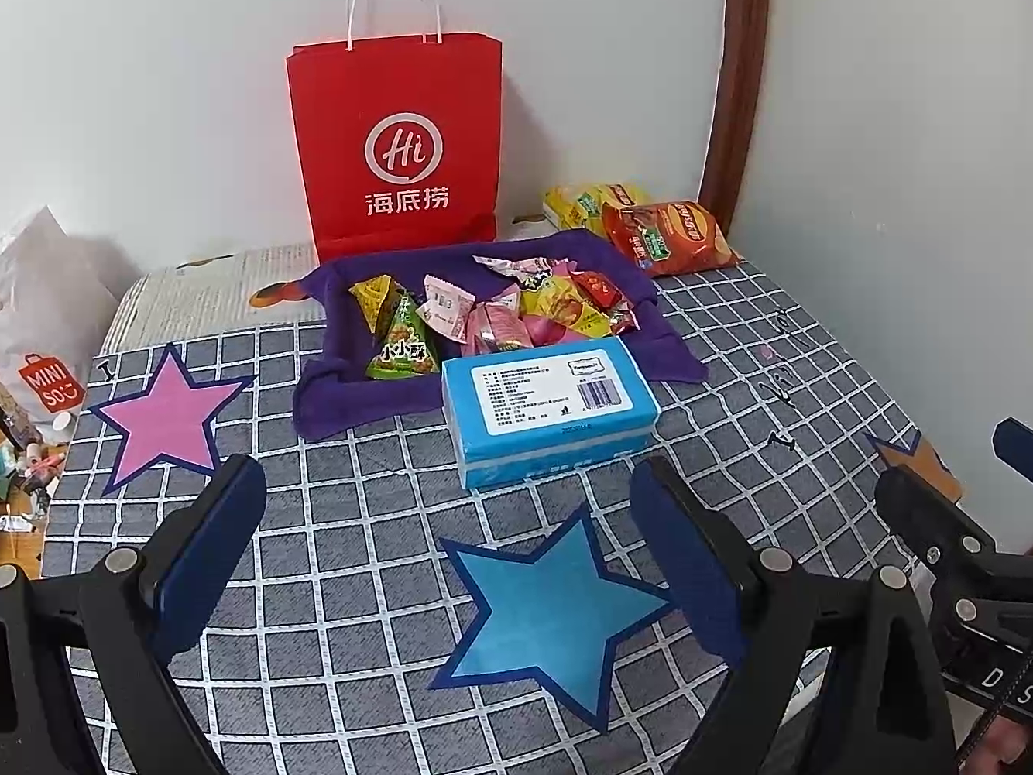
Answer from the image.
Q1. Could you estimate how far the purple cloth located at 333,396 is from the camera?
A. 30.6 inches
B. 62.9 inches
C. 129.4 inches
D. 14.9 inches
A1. D.

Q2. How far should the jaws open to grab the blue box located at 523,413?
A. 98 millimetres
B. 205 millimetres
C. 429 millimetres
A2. A.

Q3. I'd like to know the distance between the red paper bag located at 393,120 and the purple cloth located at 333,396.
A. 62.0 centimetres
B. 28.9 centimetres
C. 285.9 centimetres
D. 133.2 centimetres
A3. B.

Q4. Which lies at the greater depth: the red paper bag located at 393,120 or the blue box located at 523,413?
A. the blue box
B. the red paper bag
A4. B.

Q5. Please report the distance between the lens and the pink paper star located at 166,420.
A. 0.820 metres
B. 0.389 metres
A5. B.

